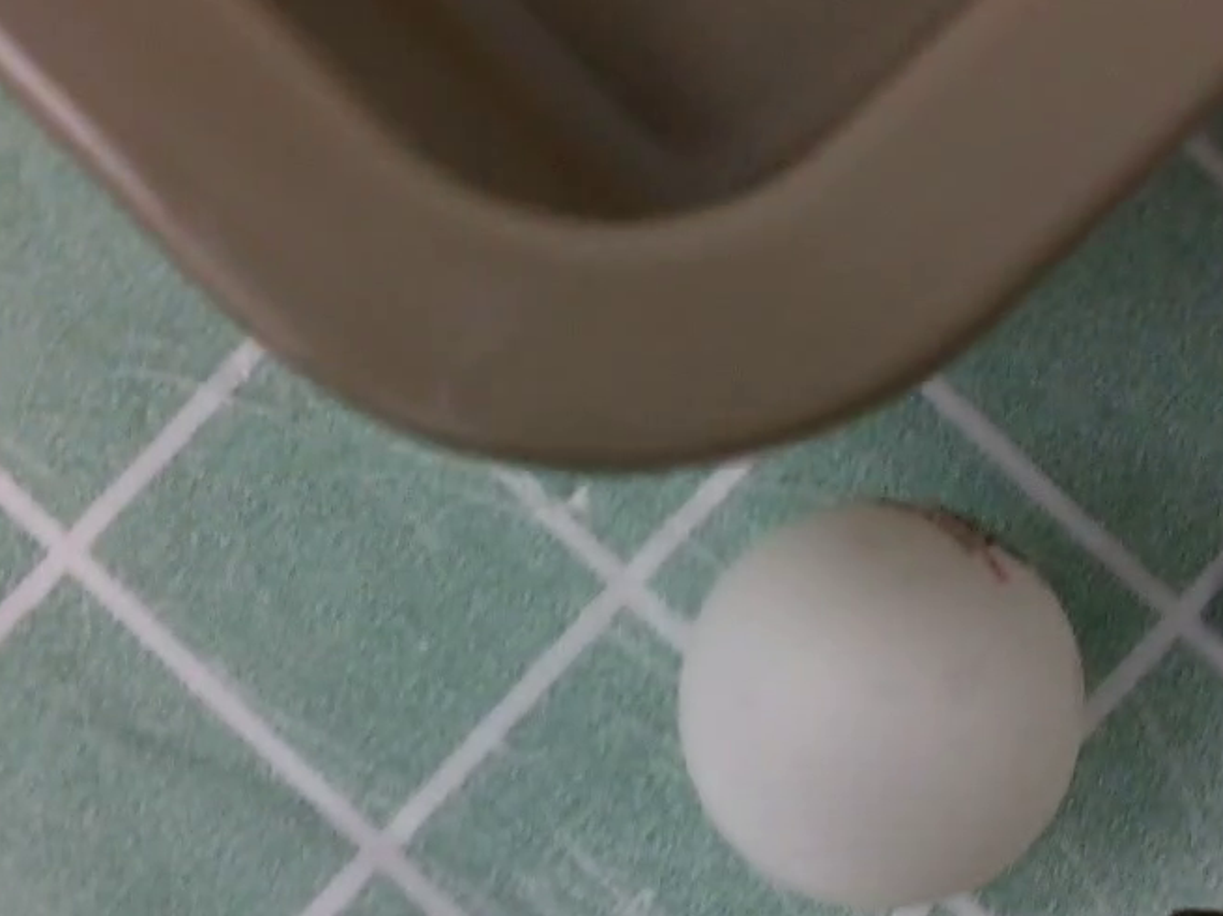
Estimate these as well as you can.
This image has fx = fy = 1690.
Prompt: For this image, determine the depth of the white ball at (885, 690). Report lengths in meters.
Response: Close to 0.150 m.

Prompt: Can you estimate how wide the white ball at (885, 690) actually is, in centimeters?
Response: 3.8 cm or so.

